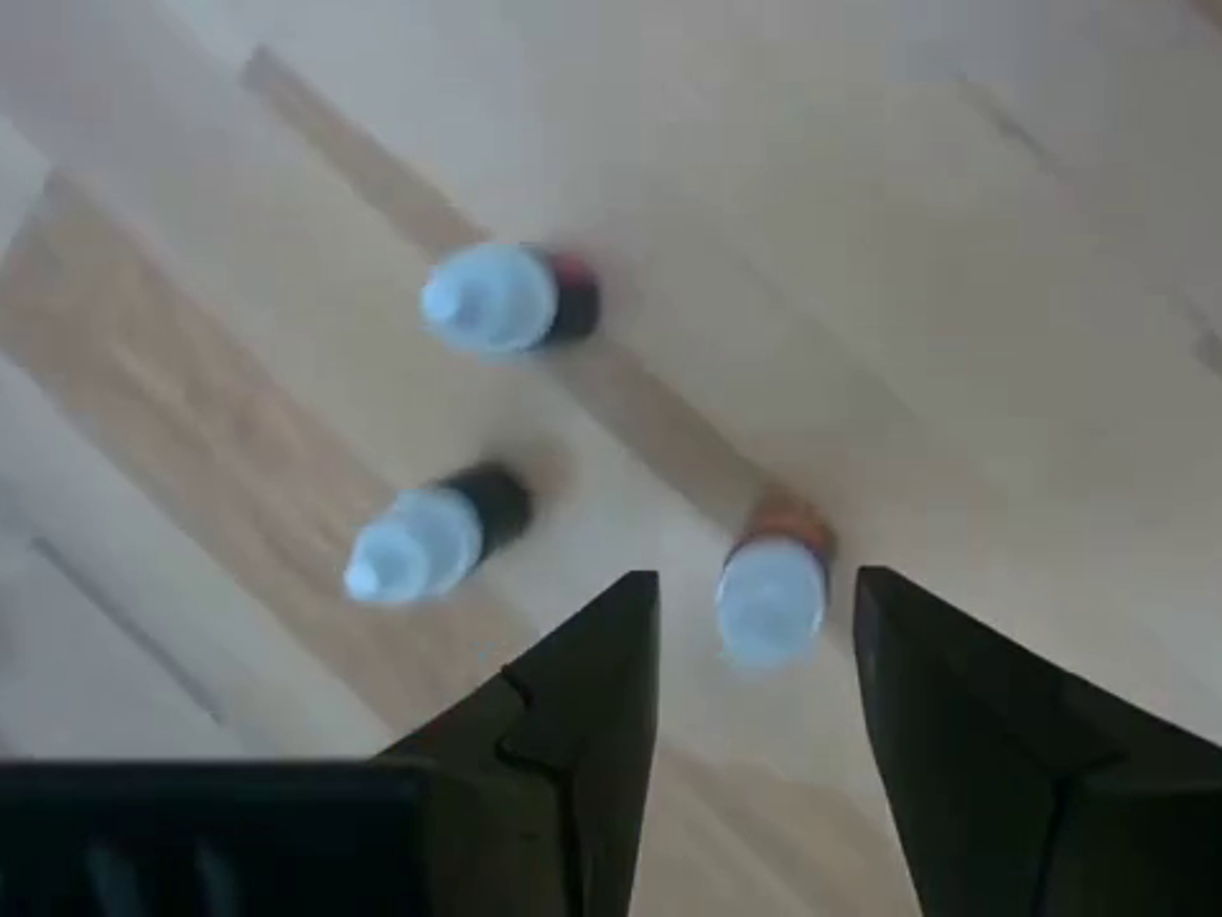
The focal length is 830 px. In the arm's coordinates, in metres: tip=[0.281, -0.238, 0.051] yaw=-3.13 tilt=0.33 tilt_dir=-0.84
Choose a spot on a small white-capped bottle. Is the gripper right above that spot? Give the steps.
Small white-capped bottle: at (510, 294)
Going straight down, the gripper lands at: (783, 574)
Gap right in the picture: about -0.042 m
Gap up in the picture: about 0.044 m
Picture right, in the arm's axes = (cos(yaw), sin(yaw)) = (cos(-3.13), sin(-3.13)) = (-1.000, -0.012)
Picture up, in the arm's axes = (-sin(yaw), cos(yaw)) = (0.012, -1.000)
Move = gap right * picture right + gap up * picture up = -0.042 * (-1.000, -0.012) + 0.044 * (0.012, -1.000) = (0.043, -0.043) m
New position = tip + move = (0.281, -0.238) + (0.043, -0.043) = (0.324, -0.281) m
Length of the move = sqrt(0.043^2 + (-0.043)^2) = 0.061 m
Lined up (within 0.02 m)? 0.061 >= 0.02, so no
